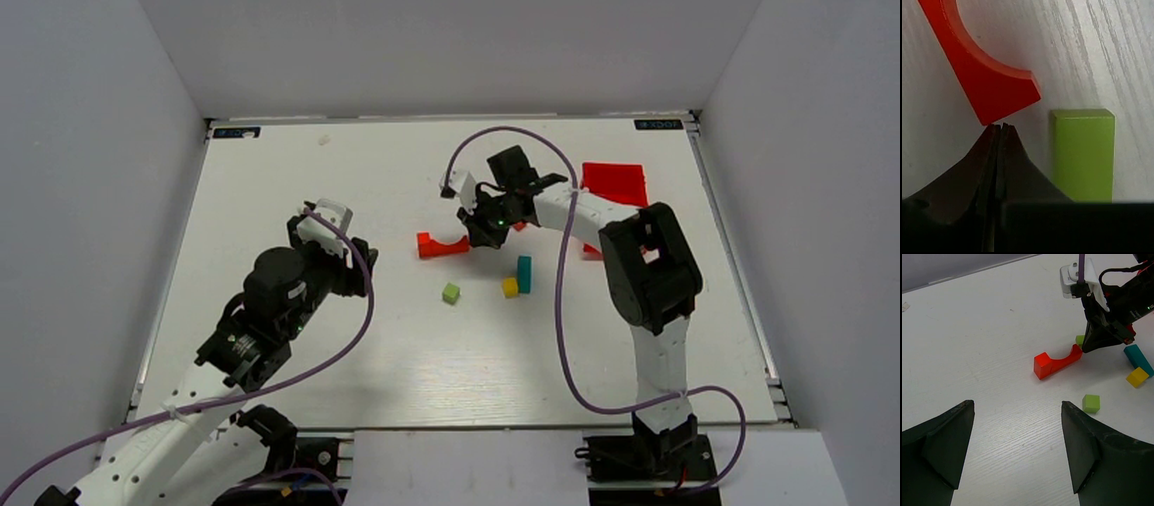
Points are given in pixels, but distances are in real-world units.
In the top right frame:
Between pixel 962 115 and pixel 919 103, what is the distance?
0.063 ft

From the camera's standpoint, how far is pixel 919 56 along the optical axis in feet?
0.527

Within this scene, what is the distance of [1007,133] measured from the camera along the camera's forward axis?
0.449 feet

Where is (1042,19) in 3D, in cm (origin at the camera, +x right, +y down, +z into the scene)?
(0.6, -4.4, 15.7)

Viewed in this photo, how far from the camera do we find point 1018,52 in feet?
0.527

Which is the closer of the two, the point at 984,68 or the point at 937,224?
the point at 937,224

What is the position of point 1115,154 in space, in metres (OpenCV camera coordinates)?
(0.038, 0.012, 0.173)

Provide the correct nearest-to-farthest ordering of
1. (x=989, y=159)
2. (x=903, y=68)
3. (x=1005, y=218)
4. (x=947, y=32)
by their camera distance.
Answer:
(x=1005, y=218)
(x=989, y=159)
(x=947, y=32)
(x=903, y=68)

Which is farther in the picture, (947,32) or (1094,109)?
(1094,109)

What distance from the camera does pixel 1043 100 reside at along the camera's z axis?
16.6 cm

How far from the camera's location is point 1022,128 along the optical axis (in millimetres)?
170

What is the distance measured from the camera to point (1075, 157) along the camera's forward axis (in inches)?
6.32

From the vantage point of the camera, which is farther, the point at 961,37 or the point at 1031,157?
the point at 1031,157

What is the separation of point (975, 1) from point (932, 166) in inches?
2.96

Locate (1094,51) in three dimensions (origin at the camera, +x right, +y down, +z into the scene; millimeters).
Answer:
(28, -31, 161)

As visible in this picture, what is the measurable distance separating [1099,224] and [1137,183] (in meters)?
0.149

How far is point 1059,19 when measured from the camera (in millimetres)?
157

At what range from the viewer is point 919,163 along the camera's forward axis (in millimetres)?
174

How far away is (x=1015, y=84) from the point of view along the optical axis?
0.139m

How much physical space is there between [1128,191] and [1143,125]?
0.103ft

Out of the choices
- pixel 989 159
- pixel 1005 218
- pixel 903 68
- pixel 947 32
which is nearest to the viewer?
pixel 1005 218

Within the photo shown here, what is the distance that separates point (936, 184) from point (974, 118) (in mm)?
79
